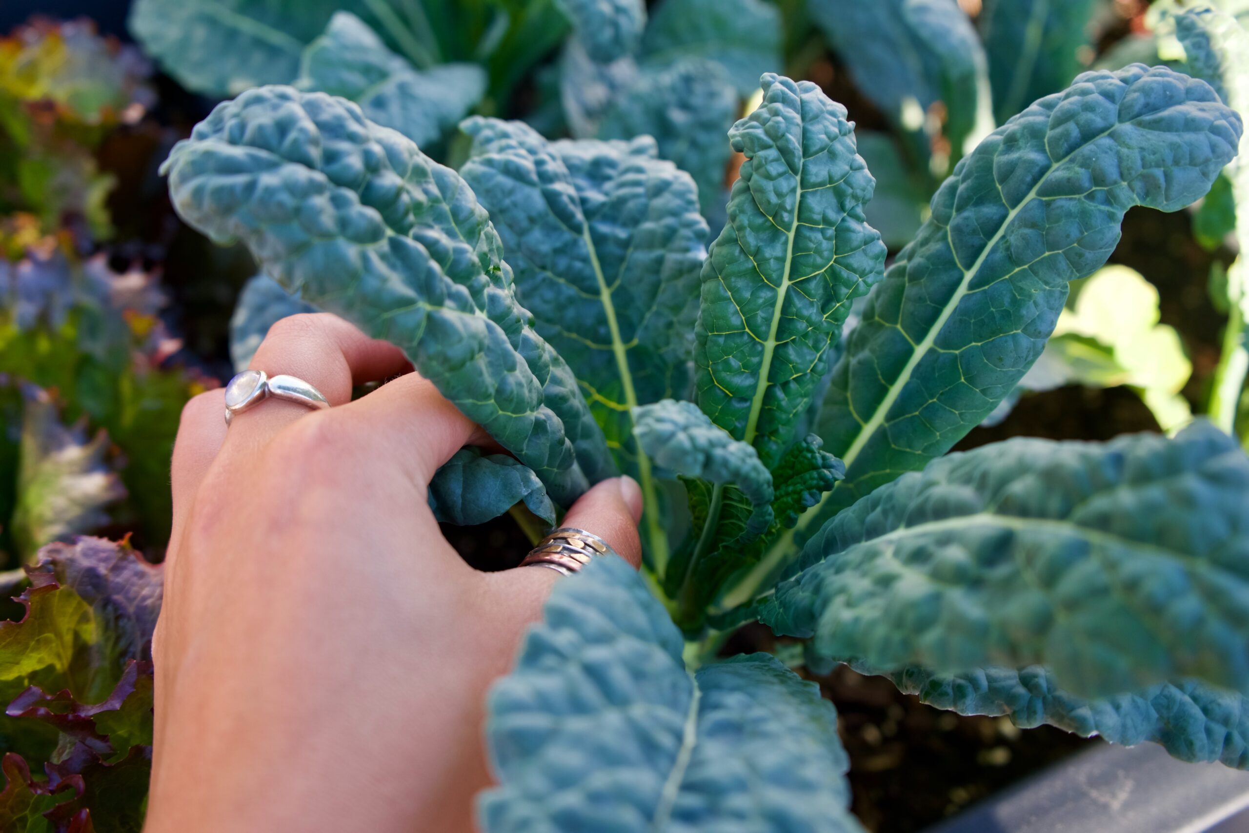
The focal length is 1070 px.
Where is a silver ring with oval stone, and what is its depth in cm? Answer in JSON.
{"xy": [266, 389], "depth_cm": 23.2}
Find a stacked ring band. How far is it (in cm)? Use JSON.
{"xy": [567, 551], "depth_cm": 22.6}
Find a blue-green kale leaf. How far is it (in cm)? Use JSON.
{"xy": [387, 262], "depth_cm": 20.2}
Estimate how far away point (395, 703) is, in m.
0.188
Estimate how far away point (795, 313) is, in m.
0.242
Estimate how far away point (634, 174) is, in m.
0.272
